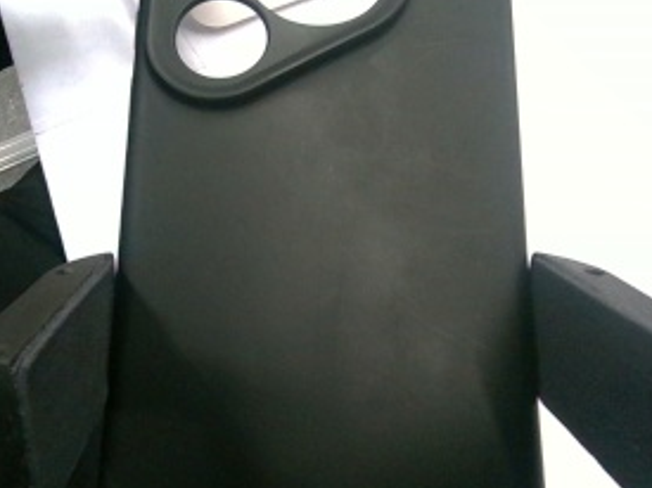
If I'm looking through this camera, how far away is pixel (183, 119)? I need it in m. It's roughly 0.088 m from the lens.
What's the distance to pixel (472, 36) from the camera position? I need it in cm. About 10.1 cm from the camera.
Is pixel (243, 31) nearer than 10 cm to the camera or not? No.
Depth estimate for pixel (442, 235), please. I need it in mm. It's about 89 mm away.
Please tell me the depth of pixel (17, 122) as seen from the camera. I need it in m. About 1.327 m.
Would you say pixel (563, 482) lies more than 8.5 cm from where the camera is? Yes.
